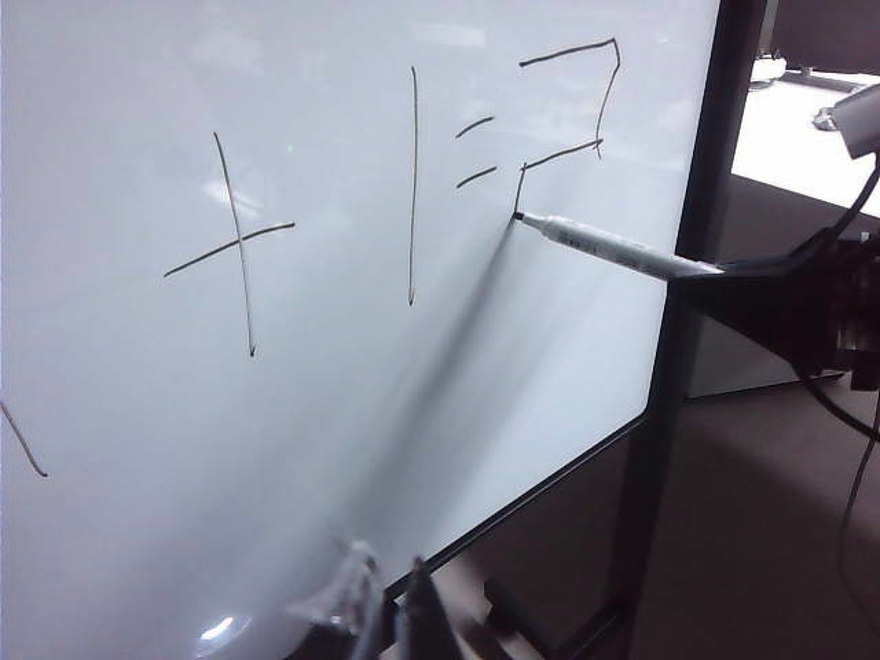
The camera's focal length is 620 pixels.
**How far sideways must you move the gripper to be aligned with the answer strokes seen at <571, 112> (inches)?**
Right by 3.1 inches.

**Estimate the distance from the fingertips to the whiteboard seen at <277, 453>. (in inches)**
10.4 inches.

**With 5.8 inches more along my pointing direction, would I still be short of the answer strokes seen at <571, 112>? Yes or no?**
Yes.

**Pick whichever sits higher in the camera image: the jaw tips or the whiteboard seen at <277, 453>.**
The whiteboard seen at <277, 453>.

